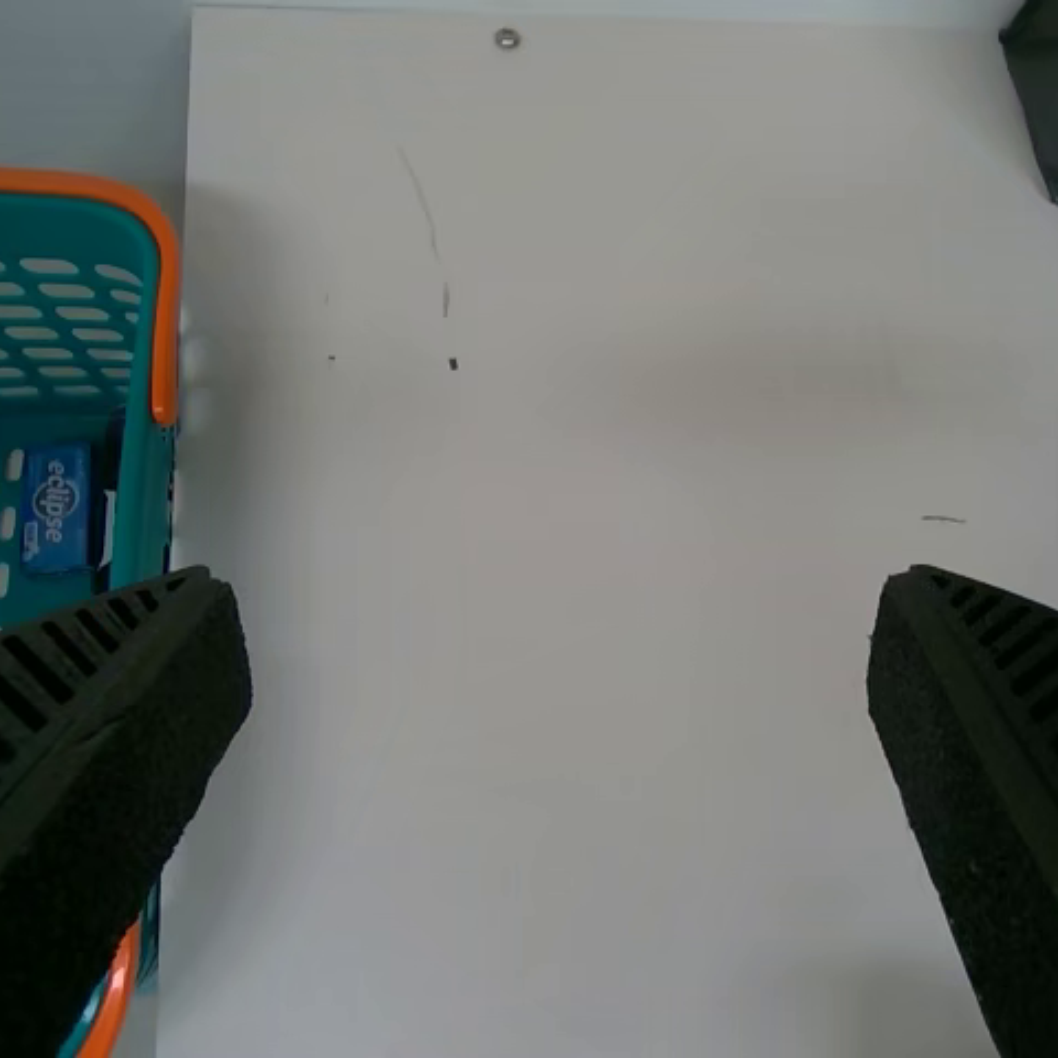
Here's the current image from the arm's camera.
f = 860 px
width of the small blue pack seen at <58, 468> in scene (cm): 3.9
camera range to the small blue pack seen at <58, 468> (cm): 49.4
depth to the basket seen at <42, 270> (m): 0.415
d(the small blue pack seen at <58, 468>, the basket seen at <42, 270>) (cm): 12.9
